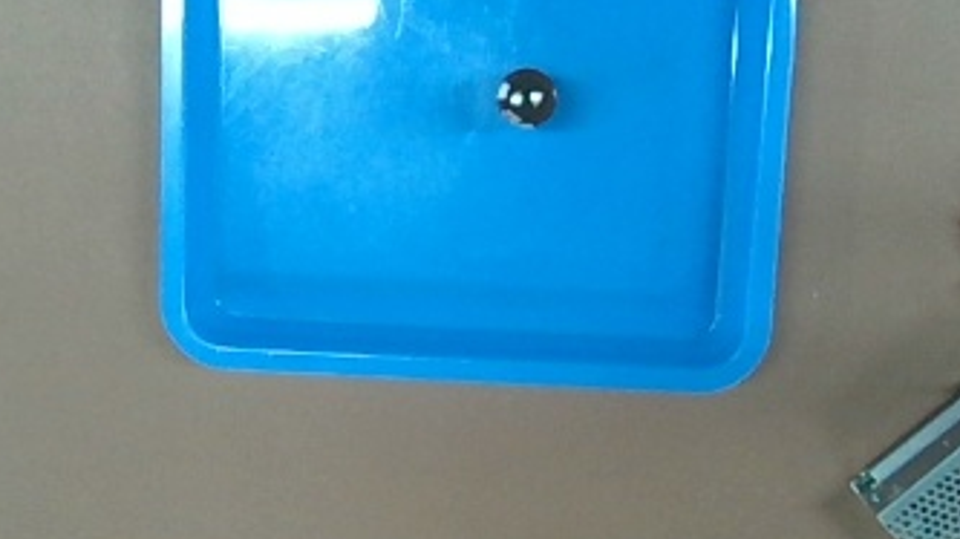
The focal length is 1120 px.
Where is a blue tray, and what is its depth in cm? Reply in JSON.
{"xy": [361, 211], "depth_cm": 63.2}
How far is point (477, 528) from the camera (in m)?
0.66
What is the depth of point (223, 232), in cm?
63.5
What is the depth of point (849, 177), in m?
0.63
